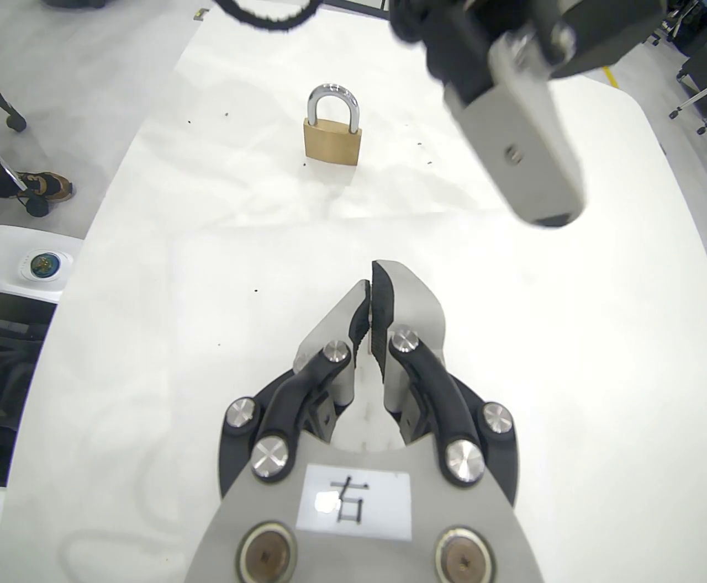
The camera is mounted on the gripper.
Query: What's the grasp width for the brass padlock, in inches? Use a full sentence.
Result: The real-world width of the brass padlock is close to 1.7 inches.
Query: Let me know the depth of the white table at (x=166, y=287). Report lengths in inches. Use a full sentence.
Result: From the look of it, the white table is 6.7 inches from the camera.
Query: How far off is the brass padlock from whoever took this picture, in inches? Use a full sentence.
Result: Along the camera's viewing axis, the brass padlock is 8.2 inches out.
